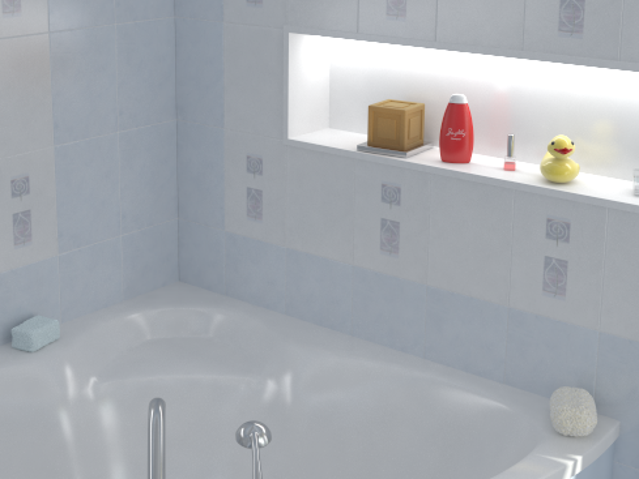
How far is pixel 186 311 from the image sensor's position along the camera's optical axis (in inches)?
144

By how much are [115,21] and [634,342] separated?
1.73m

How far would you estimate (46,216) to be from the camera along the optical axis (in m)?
3.36

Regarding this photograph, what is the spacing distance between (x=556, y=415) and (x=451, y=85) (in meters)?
0.96

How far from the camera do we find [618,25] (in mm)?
2720

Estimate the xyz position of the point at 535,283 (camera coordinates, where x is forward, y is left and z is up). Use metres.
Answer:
(3.03, -0.55, -0.11)

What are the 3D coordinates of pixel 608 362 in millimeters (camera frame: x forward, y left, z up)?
(2953, -714, -301)

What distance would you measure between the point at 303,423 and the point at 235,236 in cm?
68

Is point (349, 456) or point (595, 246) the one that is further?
point (349, 456)

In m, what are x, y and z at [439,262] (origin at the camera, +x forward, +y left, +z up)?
(3.20, -0.33, -0.06)

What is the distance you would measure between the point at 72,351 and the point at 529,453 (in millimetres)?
1329

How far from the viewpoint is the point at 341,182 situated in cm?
335

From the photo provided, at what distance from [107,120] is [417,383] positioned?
120 cm

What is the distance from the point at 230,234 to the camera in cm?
368

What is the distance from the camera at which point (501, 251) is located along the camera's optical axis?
3.07 metres

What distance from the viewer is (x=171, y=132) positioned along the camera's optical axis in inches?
146

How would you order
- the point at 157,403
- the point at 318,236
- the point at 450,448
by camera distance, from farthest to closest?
the point at 318,236 > the point at 450,448 > the point at 157,403

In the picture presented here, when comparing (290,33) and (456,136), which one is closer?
(456,136)

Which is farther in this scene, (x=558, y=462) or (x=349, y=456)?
(x=349, y=456)

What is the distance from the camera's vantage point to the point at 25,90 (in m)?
3.21

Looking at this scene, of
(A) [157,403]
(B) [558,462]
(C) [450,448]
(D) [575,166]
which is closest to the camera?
(A) [157,403]

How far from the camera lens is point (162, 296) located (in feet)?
12.2

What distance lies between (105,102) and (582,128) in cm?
139
